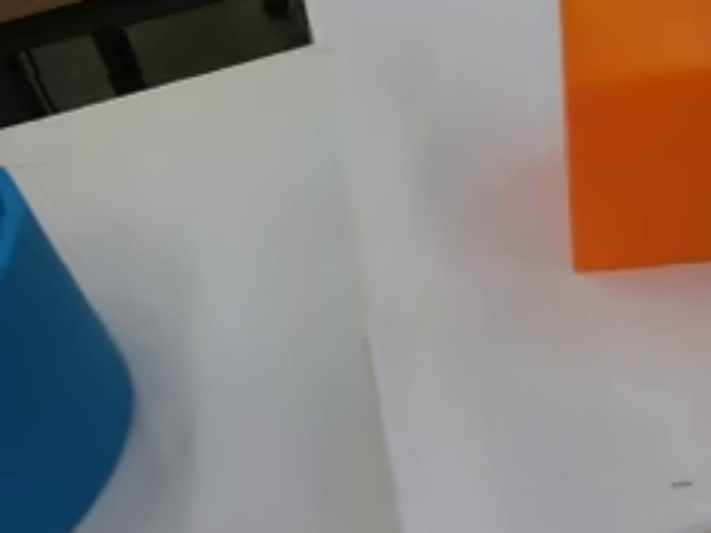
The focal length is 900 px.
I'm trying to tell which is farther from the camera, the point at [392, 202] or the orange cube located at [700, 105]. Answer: The point at [392, 202]
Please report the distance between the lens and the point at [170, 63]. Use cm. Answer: Approximately 223.5 cm
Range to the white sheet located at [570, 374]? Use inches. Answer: Approximately 7.1 in
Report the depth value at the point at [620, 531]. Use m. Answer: Approximately 0.155 m
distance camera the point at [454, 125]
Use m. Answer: Approximately 0.248 m
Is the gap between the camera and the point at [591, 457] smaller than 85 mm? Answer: No
